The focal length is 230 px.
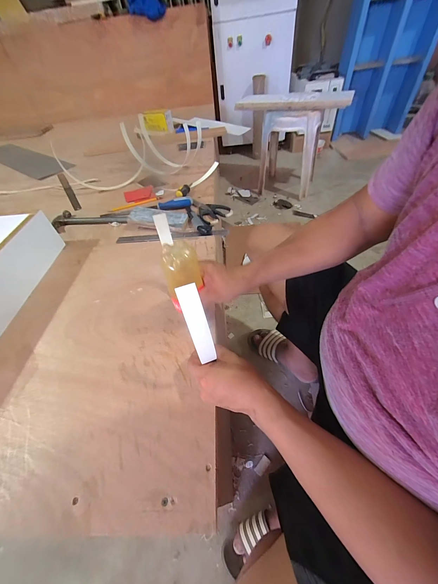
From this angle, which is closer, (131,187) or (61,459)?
(61,459)

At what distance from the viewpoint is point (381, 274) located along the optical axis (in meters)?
0.248

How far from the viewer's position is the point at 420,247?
0.206 m

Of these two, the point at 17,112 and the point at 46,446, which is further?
the point at 17,112

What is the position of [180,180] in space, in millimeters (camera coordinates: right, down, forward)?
(-146, -428, 901)

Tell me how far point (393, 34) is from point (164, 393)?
7.574 ft

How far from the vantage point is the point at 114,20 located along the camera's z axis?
4.064ft

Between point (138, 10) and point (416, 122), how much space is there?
1717 millimetres

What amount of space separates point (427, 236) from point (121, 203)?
2.881ft

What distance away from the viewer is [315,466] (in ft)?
0.840

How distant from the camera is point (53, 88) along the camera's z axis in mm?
1391

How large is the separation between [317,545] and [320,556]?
0.035 ft

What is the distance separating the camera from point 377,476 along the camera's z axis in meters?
0.248

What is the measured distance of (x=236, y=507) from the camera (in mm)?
579

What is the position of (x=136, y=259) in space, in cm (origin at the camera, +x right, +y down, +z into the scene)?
(-21.7, -8.6, 61.9)

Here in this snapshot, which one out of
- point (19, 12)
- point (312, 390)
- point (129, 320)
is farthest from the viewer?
point (19, 12)

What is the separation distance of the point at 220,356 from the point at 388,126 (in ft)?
7.508

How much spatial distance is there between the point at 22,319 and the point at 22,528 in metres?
0.375

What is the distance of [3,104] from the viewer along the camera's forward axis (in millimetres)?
1434

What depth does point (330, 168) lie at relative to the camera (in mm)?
1559

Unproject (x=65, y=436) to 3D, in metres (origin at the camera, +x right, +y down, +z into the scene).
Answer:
(-0.236, 0.222, 0.361)

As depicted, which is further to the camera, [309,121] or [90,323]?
[309,121]

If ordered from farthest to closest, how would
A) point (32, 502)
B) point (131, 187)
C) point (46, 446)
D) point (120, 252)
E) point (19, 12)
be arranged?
point (19, 12) → point (131, 187) → point (120, 252) → point (46, 446) → point (32, 502)
